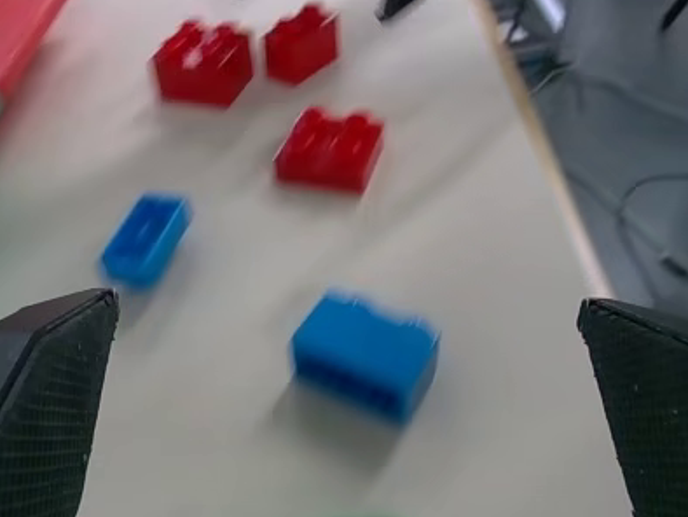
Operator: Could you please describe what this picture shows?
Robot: A slightly blurry view from between two dark gripper fingers shows red and blue toy bricks scattered on a pale tabletop, with a grey floor and cables at the right.
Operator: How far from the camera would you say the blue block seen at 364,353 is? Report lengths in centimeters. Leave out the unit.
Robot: 16.6
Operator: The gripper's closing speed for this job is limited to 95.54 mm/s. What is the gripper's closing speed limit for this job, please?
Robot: 95.54 mm/s
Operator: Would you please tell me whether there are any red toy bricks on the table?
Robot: Yes, there are red toy bricks on the table.
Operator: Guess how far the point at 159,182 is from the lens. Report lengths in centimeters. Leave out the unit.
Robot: 24.0
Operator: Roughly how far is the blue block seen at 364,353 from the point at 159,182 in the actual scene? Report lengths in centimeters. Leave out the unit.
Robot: 11.3
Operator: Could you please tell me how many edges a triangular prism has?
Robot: Nine edges
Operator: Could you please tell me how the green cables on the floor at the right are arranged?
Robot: The cables on the floor at the right are not green; they look dark and grey, and they curve across the floor.
